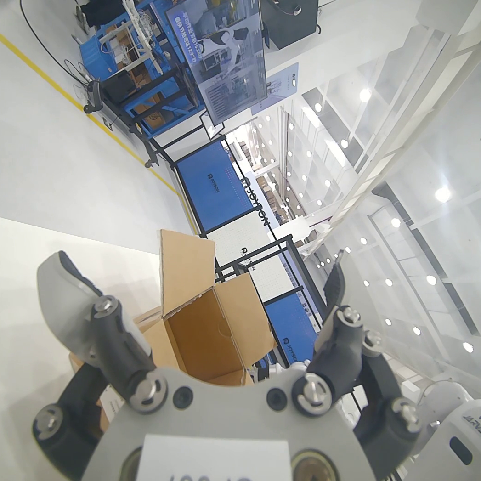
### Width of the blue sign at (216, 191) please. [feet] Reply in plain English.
2.8 ft, roughly.

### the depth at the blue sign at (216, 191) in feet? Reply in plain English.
The depth is 11.9 ft.

